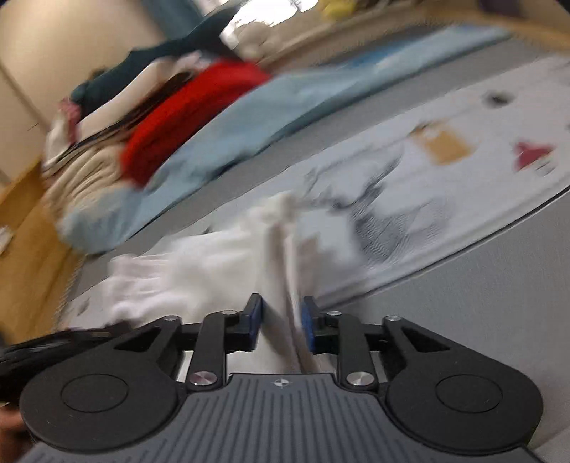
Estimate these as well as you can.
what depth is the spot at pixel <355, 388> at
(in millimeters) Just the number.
54
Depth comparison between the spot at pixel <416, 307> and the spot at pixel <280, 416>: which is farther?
spot at pixel <416, 307>
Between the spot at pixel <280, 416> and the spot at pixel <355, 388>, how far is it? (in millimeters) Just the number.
19
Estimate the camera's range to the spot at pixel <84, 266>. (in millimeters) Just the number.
1027
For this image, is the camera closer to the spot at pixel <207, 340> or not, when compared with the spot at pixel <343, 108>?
yes
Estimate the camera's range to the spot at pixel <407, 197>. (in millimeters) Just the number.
299
